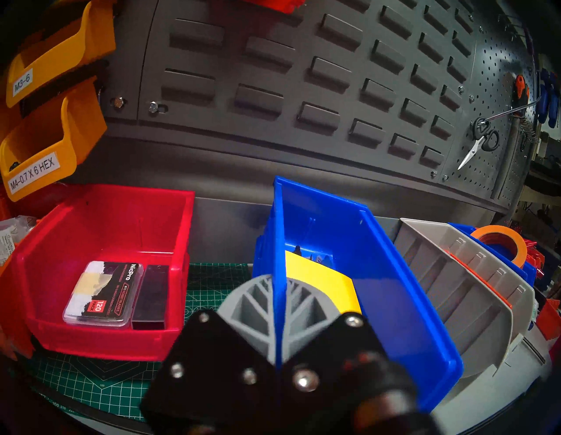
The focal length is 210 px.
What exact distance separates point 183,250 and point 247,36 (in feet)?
0.69

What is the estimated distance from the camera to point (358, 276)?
0.648 ft

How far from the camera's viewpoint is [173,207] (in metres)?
0.21

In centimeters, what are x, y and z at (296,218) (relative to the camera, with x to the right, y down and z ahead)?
(1.8, 0.1, 22.9)

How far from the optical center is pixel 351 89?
0.786 ft

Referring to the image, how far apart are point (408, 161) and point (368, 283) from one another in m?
0.23

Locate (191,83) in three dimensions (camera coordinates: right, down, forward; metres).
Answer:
(-0.086, -0.131, 0.189)

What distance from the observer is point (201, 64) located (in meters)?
0.19

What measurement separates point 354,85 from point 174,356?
11.63 inches

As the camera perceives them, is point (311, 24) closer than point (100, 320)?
No

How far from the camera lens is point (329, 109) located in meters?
0.24

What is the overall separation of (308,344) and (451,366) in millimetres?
93

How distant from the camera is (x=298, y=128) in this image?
9.58 inches

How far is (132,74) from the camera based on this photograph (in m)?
0.17

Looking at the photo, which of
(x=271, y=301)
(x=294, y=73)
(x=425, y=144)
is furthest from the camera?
(x=425, y=144)

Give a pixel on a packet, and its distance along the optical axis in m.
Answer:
[102, 297], 0.139 m

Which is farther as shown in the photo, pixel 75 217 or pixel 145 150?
pixel 145 150

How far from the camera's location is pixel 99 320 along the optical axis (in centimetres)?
12.4
